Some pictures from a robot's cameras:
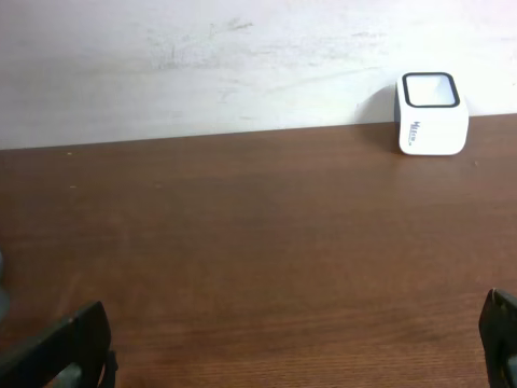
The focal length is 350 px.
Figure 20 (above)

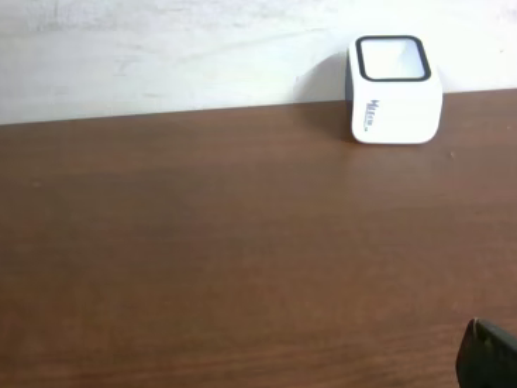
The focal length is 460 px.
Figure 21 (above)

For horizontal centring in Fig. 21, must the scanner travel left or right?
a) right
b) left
b)
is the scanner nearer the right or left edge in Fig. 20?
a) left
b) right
b)
